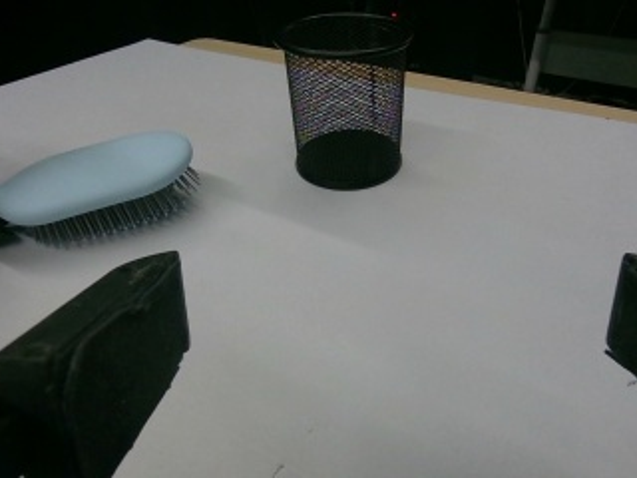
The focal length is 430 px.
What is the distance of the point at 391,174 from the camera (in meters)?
0.320

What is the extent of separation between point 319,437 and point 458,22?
1.817 metres

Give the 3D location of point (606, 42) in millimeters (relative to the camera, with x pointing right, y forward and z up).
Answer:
(966, 1361, 660)

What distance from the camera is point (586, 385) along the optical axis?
0.599 feet

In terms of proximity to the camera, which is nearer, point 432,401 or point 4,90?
point 432,401

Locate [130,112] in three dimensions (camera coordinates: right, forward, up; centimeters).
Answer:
(-18.4, 44.4, 12.5)

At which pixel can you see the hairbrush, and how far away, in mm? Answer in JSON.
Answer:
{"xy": [86, 180], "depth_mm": 282}

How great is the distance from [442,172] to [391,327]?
15.3 centimetres

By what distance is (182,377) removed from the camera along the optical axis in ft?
0.676

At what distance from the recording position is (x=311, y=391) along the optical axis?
0.638 ft

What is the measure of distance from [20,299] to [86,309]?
231 millimetres

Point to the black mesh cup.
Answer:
[345, 98]

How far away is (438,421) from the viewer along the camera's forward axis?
17.8cm

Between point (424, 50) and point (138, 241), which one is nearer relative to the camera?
point (138, 241)

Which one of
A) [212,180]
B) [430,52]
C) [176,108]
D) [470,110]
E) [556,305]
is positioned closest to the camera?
[556,305]

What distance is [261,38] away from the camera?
167.1 centimetres

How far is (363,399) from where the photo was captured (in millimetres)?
189

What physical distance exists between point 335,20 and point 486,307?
224 mm

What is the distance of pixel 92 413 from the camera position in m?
0.060
